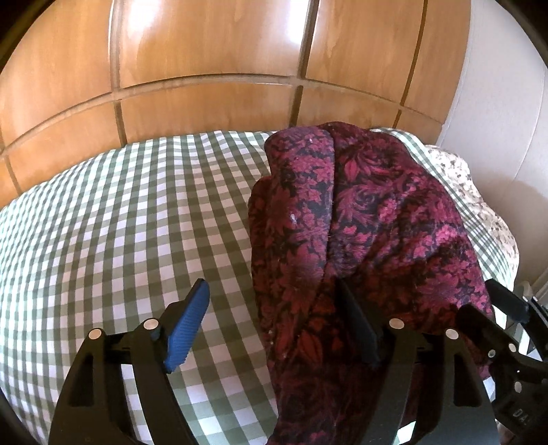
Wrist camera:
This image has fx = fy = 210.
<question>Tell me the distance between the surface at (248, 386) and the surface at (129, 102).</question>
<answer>527 millimeters</answer>
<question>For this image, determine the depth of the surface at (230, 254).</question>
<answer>223 millimeters</answer>
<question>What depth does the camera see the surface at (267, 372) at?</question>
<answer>146 millimeters</answer>
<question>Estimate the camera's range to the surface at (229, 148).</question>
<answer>384 millimeters</answer>
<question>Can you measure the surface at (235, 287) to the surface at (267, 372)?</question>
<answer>88 millimeters</answer>
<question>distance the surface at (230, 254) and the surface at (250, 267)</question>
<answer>27 millimeters</answer>
